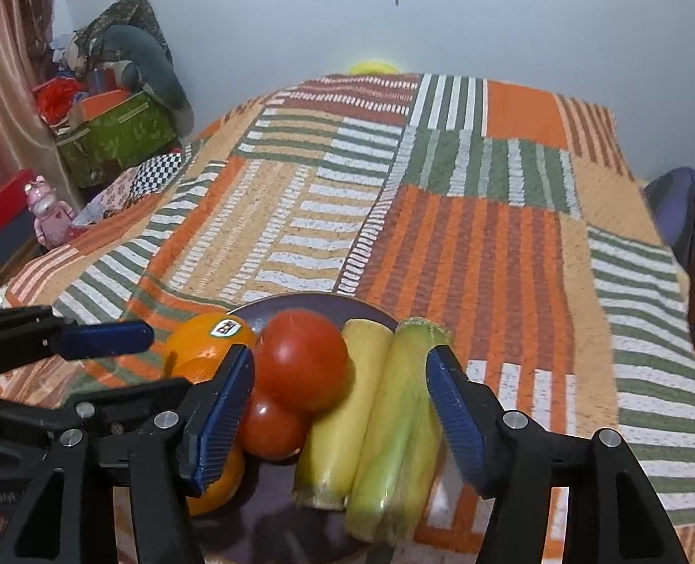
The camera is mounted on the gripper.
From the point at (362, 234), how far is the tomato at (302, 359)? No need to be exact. Approx. 176 millimetres.
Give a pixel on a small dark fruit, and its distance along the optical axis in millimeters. I can't spot any small dark fruit.
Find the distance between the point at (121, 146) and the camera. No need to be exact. Approx. 1122 millimetres.
